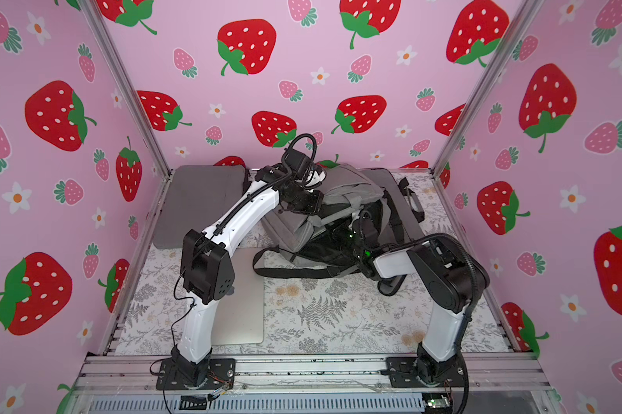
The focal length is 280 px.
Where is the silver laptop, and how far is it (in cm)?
(239, 320), 86.8 cm
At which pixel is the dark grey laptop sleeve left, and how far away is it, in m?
(196, 194), 1.201 m
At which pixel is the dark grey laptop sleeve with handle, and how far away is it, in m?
(399, 222), 0.947 m
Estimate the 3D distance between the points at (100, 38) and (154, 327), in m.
0.856
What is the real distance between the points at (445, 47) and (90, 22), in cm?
104.1
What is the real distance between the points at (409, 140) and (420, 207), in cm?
27.9
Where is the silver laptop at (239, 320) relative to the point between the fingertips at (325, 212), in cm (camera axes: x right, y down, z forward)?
-25.9, 33.0, 1.5
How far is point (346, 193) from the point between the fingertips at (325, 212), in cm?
8.5
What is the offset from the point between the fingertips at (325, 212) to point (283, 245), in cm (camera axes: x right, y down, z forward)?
-12.4, 10.2, 2.1
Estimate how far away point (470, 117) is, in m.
1.038
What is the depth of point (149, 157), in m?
1.163
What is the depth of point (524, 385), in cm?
74.0
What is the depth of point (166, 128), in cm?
110.9
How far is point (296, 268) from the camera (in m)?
0.949
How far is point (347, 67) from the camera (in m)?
0.934
